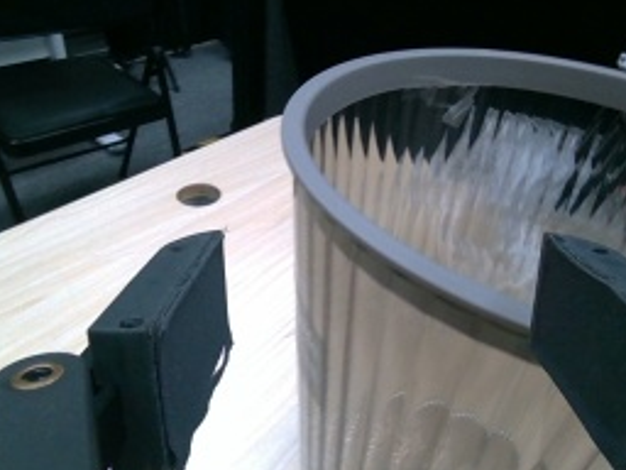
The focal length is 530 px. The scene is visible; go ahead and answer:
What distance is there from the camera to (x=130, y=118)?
4.293ft

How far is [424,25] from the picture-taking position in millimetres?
1195

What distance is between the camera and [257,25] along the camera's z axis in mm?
1692

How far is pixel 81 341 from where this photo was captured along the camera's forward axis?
1.418ft

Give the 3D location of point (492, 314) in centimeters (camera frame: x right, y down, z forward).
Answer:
(3.3, 1.4, 9.5)

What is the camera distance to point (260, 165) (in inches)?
26.90

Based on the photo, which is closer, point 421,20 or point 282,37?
point 421,20

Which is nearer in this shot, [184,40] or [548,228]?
[548,228]

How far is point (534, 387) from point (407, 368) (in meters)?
0.04

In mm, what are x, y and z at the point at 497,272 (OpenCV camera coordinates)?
(97, 20, 273)

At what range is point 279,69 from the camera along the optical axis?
172.2cm

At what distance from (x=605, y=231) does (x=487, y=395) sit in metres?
0.16

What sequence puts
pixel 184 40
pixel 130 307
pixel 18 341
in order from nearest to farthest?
pixel 130 307
pixel 18 341
pixel 184 40

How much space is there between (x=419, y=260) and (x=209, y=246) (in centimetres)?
5.0

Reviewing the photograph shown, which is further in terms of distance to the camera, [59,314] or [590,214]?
[59,314]

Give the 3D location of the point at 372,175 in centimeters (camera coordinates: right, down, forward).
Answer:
(2.9, -2.9, 25.5)

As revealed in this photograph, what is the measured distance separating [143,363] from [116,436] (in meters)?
0.01

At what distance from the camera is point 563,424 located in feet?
0.35

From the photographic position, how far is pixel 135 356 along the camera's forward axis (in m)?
0.07

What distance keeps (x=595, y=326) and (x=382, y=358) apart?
0.08 metres

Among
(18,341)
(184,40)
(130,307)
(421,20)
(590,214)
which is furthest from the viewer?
(184,40)

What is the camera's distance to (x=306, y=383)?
20.5 cm

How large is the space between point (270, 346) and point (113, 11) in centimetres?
105.3
